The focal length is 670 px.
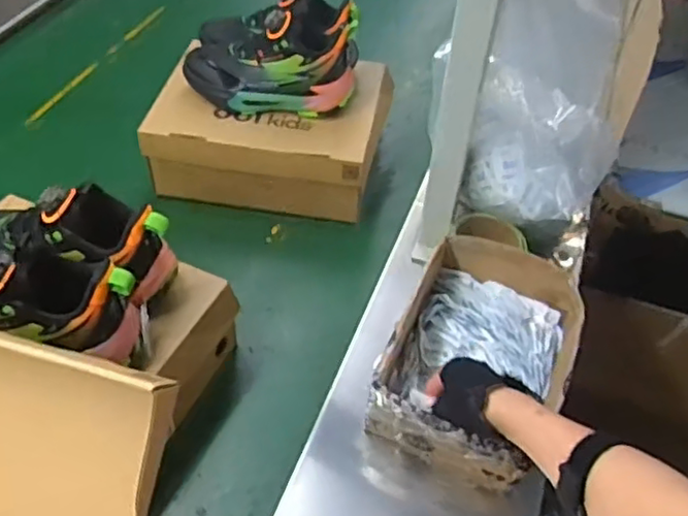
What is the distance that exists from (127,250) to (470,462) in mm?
384

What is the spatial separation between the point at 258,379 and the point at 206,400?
2.43 inches

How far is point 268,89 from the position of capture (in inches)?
34.54

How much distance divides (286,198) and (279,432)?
0.33 m

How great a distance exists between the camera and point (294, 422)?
0.72 m

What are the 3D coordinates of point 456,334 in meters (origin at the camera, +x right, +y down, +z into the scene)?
(0.124, 0.085, 0.743)

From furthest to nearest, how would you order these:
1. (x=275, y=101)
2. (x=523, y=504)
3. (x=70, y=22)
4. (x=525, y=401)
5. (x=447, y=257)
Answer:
(x=70, y=22) > (x=275, y=101) > (x=447, y=257) > (x=523, y=504) > (x=525, y=401)

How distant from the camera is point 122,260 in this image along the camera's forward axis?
2.023 feet

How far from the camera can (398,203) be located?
3.138 ft

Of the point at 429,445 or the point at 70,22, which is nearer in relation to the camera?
the point at 429,445

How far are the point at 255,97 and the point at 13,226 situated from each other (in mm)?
362

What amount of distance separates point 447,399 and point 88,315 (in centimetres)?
32.2

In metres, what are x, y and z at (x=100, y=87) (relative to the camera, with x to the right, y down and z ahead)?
(-0.399, -0.280, 1.104)

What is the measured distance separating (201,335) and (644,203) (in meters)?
0.66

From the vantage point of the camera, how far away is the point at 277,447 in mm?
706

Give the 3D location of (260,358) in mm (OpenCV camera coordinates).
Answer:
(-98, 118, 789)

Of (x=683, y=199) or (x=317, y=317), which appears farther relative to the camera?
(x=683, y=199)

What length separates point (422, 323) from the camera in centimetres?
74.7

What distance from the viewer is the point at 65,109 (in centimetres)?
107.1

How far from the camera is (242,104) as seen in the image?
0.90 meters

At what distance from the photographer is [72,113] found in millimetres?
1064

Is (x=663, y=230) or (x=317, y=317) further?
(x=663, y=230)

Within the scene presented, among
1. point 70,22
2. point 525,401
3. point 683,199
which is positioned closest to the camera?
point 525,401
